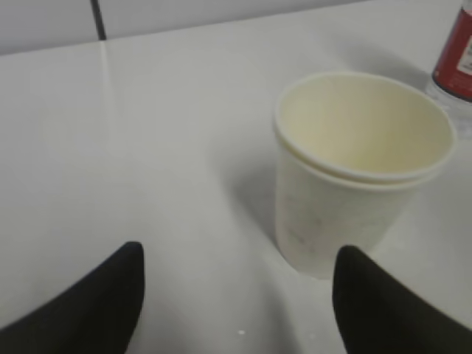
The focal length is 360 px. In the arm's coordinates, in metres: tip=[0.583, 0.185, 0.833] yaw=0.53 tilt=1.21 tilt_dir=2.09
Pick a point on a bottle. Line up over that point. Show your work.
Bottle: at (450, 85)
Going straight down, the gripper lands at: (235, 340)
Gap right in the picture ≈ 0.147 m
Gap up in the picture ≈ 0.161 m
Picture right, in the arm's axes = (cos(yaw), sin(yaw)) = (cos(0.53), sin(0.53)) = (0.863, 0.506)
Picture up, in the arm's axes = (-sin(yaw), cos(yaw)) = (-0.506, 0.863)
Move = gap right · picture right + gap up · picture up = 0.147 · (0.863, 0.506) + 0.161 · (-0.506, 0.863) = (0.045, 0.213) m
Target = tip + move = (0.583, 0.185) + (0.045, 0.213) = (0.628, 0.398) m
Distance to move = √(0.045² + 0.213²) = 0.218 m
Lined up already (within 0.02 m)? 0.218 ≥ 0.02, so no
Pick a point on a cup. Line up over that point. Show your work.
Cup: at (361, 143)
Going straight down, the gripper lands at: (235, 340)
Gap right in the picture ≈ 0.060 m
Gap up in the picture ≈ 0.074 m
Picture right, in the arm's axes = (cos(yaw), sin(yaw)) = (cos(0.53), sin(0.53)) = (0.863, 0.506)
Picture up, in the arm's axes = (-sin(yaw), cos(yaw)) = (-0.506, 0.863)
Move = gap right · picture right + gap up · picture up = 0.060 · (0.863, 0.506) + 0.074 · (-0.506, 0.863) = (0.014, 0.094) m
Target = tip + move = (0.583, 0.185) + (0.014, 0.094) = (0.597, 0.279) m
Distance to move = √(0.014² + 0.094²) = 0.095 m
Lined up already (within 0.02 m)? 0.095 ≥ 0.02, so no
